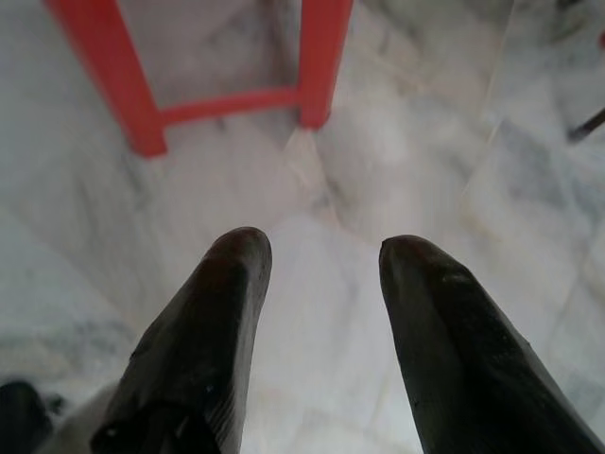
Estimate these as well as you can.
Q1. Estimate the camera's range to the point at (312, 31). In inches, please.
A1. The depth is 16 in.

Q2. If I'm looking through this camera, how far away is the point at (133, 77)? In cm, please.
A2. 42 cm from the camera.

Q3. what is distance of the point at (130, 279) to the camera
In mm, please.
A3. It's 615 mm away.

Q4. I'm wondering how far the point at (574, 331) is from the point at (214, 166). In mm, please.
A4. My estimate is 735 mm.

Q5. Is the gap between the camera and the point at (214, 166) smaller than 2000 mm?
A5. Yes.

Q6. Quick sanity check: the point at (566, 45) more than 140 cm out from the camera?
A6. No.

